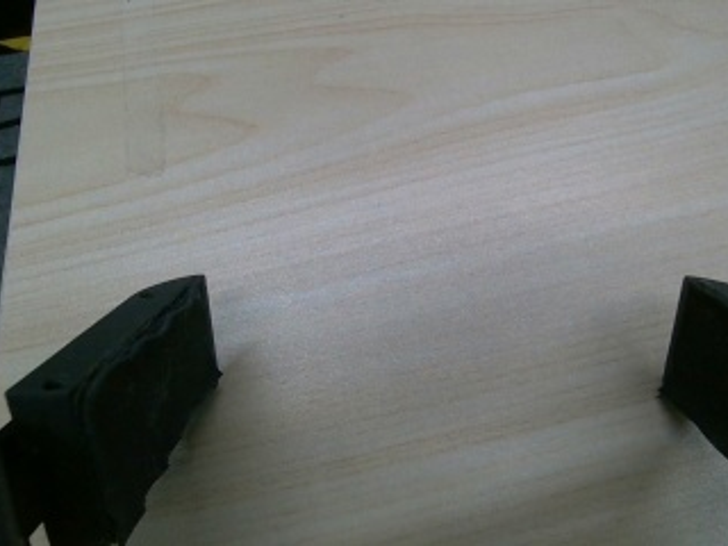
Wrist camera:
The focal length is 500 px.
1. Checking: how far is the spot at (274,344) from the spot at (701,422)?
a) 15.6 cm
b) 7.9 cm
b
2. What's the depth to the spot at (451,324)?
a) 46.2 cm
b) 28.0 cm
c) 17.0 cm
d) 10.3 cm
d
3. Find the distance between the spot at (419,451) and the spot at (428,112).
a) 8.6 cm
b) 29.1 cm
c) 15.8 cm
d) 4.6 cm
a
